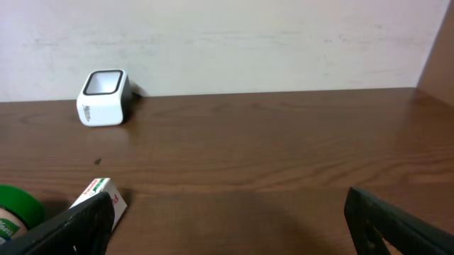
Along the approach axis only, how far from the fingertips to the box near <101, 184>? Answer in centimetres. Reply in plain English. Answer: Looking down the gripper's axis, the fingertips are behind the box near <101, 184> by 13.9 centimetres.
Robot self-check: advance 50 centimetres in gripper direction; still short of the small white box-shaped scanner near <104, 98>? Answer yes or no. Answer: No.
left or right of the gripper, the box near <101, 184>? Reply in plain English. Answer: Aligning the TCP with the box near <101, 184> requires a shift to the left.
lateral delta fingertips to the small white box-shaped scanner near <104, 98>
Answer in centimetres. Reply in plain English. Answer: To line the gripper up with the small white box-shaped scanner near <104, 98>, it needs to move 24.4 centimetres left.
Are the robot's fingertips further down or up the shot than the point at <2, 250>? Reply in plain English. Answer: The robot's fingertips are further up in the shot.
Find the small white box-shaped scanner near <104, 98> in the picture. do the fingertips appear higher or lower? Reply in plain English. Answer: The fingertips are lower in the picture.
